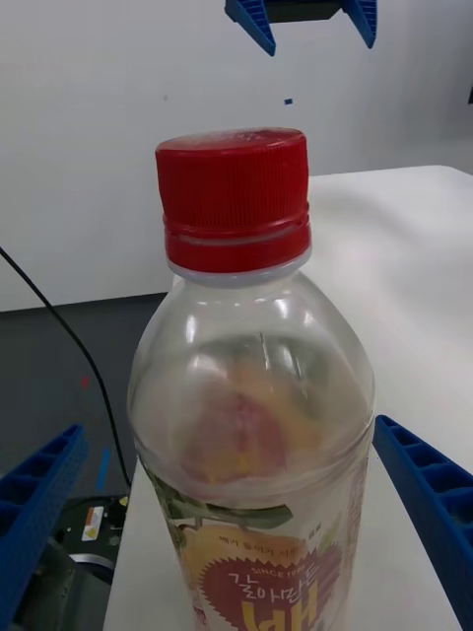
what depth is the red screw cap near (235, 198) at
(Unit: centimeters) 6.8 cm.
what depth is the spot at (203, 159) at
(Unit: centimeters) 6.6 cm.
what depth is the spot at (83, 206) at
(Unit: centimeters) 176.5 cm.
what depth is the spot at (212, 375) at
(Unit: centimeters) 8.1 cm.
